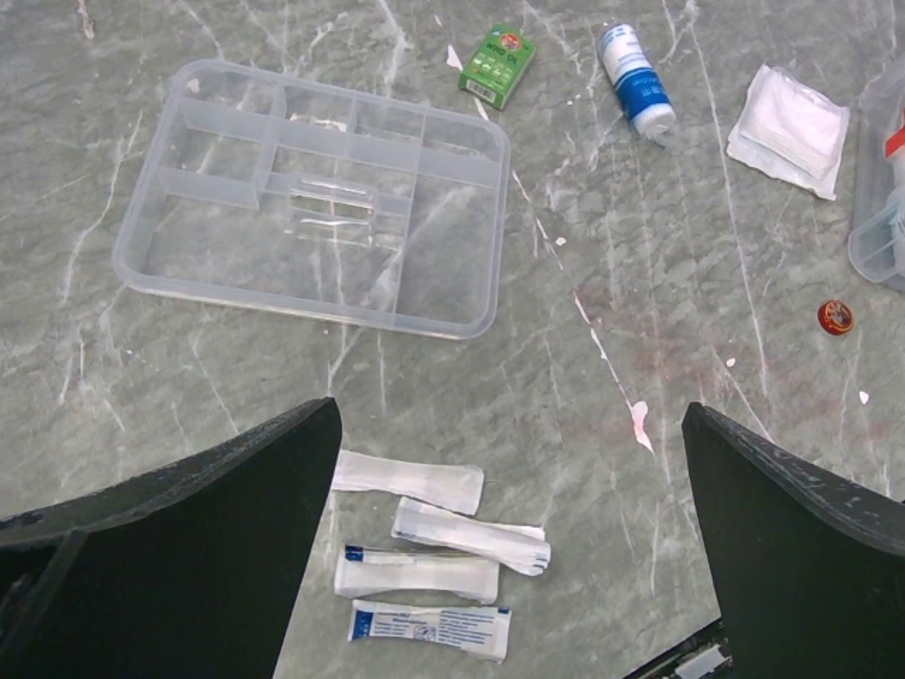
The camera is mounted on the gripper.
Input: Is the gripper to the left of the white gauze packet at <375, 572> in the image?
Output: no
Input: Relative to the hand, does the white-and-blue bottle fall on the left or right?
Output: Hmm, right.
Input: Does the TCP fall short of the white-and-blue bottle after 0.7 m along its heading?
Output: no
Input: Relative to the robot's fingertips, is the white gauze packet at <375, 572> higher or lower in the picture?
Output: In the picture, the white gauze packet at <375, 572> appears lower than the robot's fingertips.
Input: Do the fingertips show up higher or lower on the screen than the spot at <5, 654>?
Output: In the picture, the fingertips appear higher than the spot at <5, 654>.
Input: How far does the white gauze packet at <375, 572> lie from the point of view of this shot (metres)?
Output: About 0.311 m from the camera.
